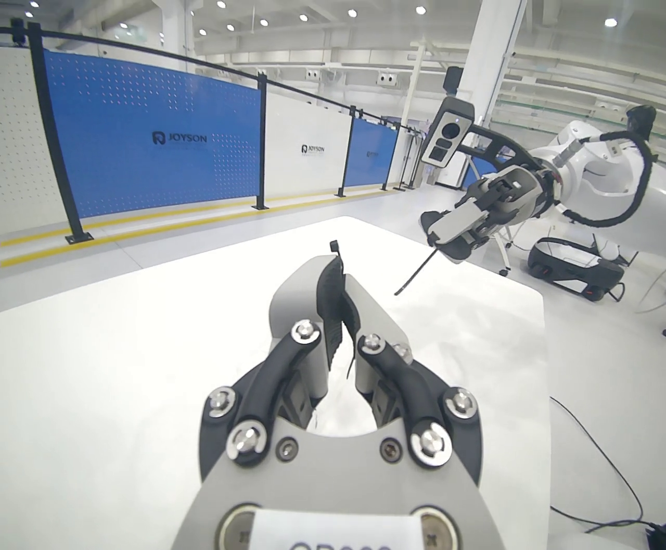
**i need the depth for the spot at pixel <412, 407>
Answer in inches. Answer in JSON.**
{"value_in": 2.7}

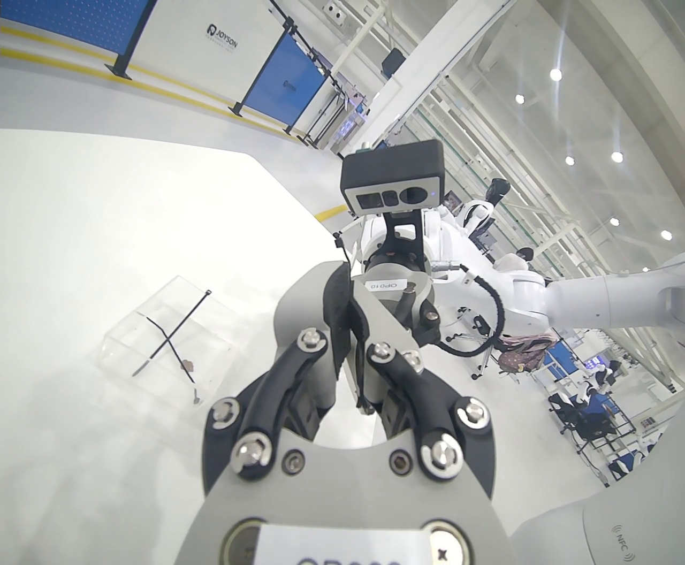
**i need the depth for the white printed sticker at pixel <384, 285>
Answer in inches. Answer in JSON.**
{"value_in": 8.0}

